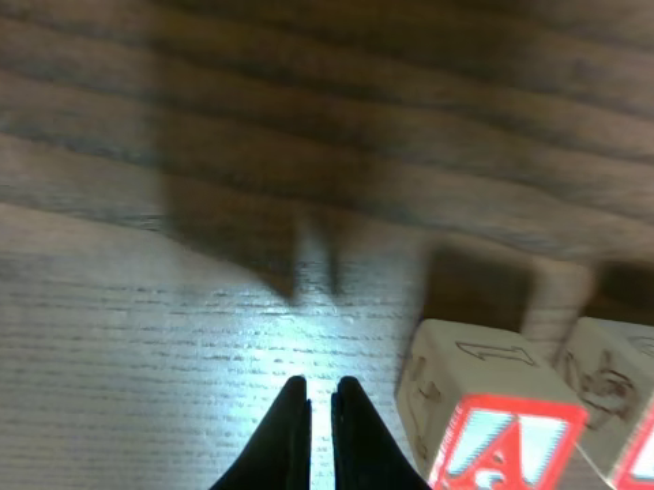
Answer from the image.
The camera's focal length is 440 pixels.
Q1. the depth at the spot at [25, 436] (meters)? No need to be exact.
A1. 0.12 m

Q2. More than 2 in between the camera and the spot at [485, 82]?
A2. yes

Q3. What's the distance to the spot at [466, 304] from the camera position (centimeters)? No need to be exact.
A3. 12 cm

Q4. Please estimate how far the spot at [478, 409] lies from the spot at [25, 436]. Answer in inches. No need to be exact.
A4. 5 in

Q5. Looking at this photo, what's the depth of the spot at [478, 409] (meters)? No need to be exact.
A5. 0.09 m

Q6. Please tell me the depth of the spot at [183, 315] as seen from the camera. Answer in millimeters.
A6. 110 mm

